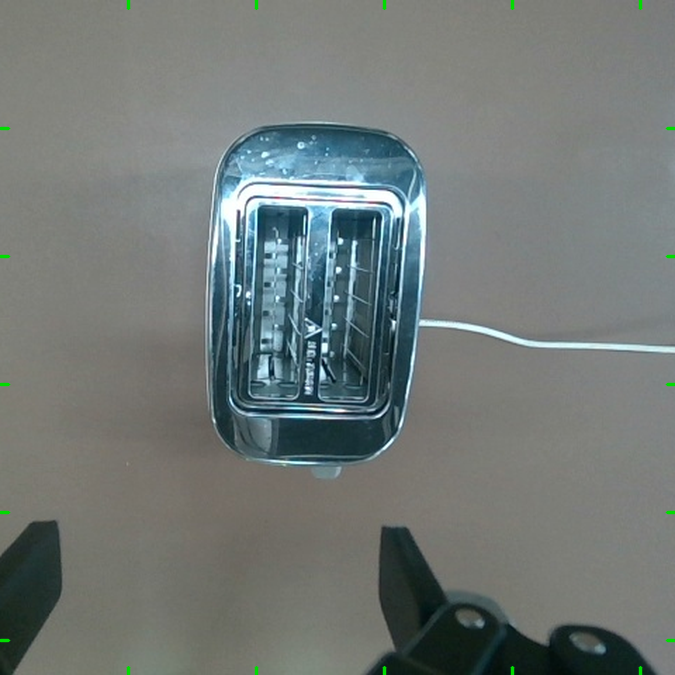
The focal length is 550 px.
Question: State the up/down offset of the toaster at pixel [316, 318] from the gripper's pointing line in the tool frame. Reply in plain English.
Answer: Target offset 4.8 cm up.

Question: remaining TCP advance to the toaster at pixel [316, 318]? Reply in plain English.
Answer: Approx. 24.2 cm.

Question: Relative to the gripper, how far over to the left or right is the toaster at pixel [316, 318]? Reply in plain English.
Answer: From here, 5.4 cm right.

